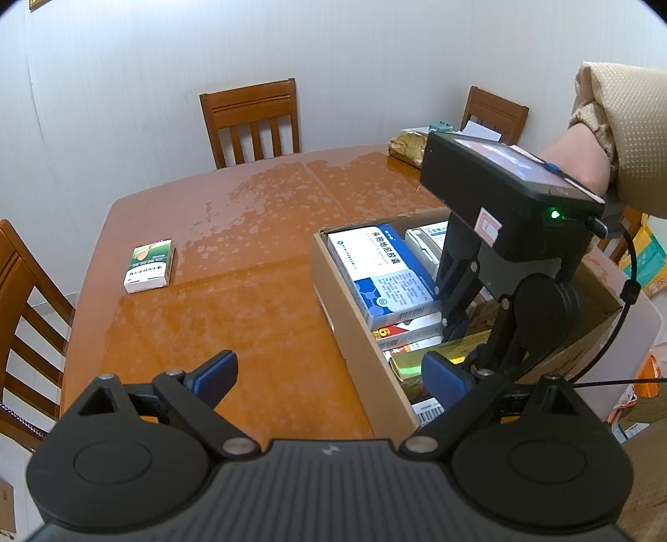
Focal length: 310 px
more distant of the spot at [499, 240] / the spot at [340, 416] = spot at [340, 416]
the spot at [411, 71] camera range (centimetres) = 107.1
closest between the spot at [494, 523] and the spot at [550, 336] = spot at [494, 523]
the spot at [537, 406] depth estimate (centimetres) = 6.9
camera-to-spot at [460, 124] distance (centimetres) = 130.8
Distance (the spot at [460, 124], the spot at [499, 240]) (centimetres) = 152.5
